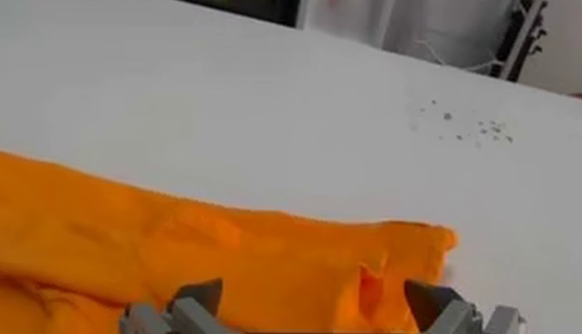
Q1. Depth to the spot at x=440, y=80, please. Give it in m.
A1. 0.616 meters

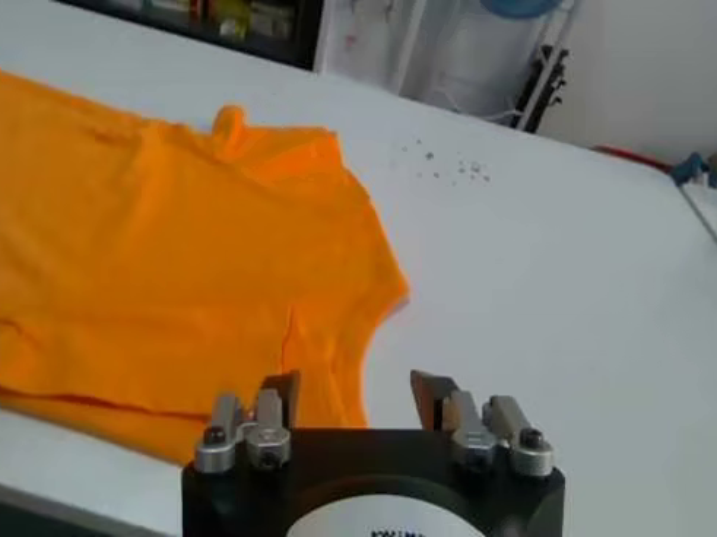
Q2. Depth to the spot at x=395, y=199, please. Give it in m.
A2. 0.476 meters

